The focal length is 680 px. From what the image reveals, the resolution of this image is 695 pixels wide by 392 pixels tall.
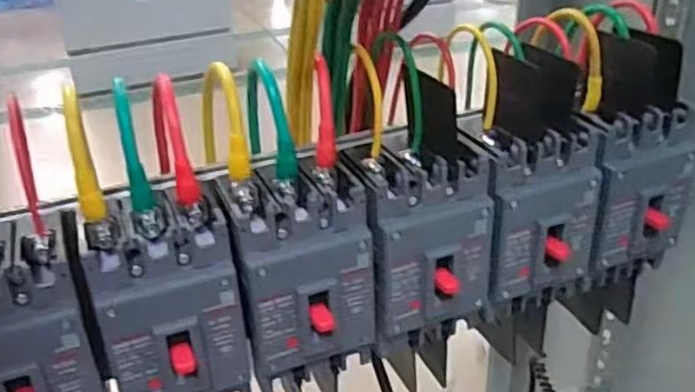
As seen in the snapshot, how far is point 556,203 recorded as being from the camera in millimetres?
434

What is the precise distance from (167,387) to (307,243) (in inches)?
4.41

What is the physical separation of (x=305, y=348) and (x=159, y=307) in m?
0.094

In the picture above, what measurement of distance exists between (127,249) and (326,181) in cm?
12.4

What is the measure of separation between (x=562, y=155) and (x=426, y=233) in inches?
4.25

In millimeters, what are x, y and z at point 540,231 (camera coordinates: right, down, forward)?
(123, 23, 435)

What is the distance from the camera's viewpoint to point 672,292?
2.029ft

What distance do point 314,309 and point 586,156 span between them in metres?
0.200

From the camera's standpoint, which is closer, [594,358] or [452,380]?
[594,358]

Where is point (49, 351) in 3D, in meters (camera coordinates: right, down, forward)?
(-0.151, 0.079, 0.336)

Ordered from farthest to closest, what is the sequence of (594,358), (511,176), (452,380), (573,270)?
(452,380) → (594,358) → (573,270) → (511,176)

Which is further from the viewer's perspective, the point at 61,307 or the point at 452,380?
the point at 452,380

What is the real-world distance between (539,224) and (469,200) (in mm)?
54

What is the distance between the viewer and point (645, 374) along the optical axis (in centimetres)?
65.9

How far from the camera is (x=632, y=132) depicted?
0.450 m

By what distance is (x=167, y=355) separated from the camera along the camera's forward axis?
36.4cm

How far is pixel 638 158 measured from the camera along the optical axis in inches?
17.74

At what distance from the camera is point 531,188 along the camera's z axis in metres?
0.429

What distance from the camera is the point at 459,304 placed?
436mm

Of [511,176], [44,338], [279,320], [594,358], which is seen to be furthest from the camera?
[594,358]

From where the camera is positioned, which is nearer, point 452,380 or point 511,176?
point 511,176

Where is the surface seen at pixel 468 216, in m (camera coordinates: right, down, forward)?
(0.073, 0.013, 0.411)

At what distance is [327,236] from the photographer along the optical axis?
38.3cm
